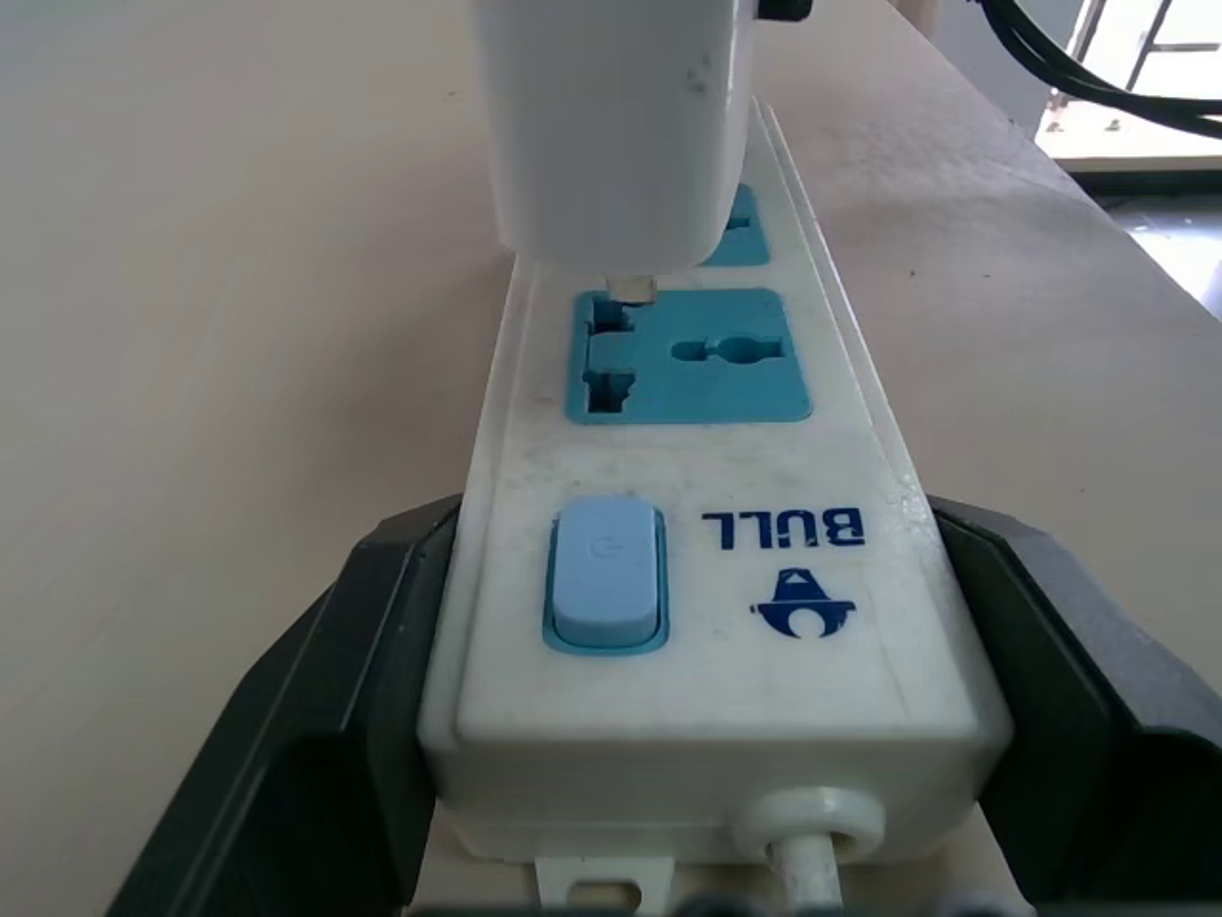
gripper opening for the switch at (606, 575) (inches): 0.5
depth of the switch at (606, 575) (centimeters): 8.0
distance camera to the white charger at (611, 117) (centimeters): 6.9
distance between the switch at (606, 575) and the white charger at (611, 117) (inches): 1.8
